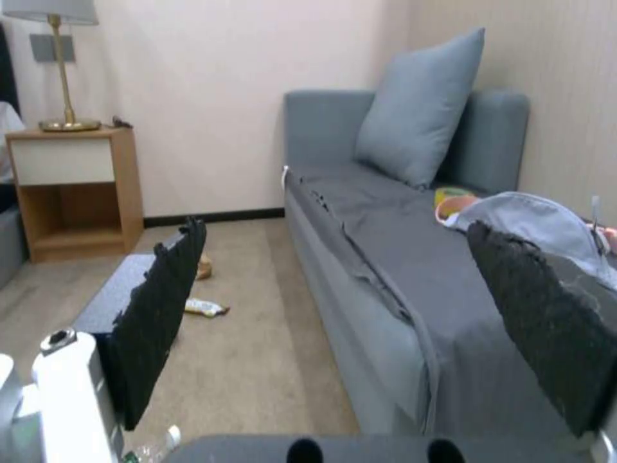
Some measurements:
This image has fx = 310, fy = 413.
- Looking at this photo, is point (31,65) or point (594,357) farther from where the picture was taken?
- point (31,65)
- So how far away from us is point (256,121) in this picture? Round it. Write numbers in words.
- one hundred eighty-three centimetres
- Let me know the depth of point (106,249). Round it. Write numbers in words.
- one hundred forty-nine centimetres
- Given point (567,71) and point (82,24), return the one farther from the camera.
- point (82,24)
